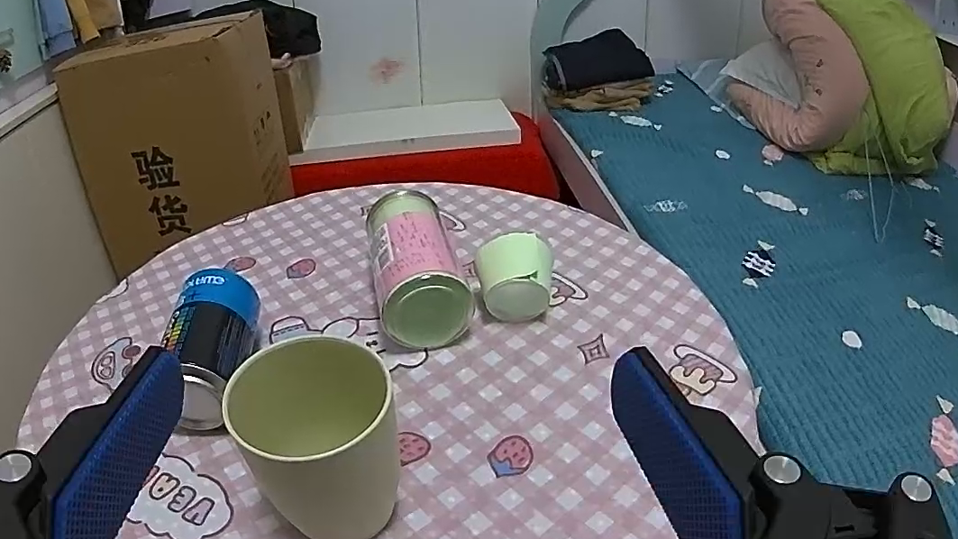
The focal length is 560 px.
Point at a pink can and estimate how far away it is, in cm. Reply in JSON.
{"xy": [424, 298], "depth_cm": 38.3}
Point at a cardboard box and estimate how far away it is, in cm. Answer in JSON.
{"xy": [294, 82], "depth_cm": 155.9}
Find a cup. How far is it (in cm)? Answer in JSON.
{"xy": [308, 407], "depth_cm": 28.8}
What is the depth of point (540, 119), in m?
1.767
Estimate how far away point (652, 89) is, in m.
1.664
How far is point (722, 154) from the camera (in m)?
1.262
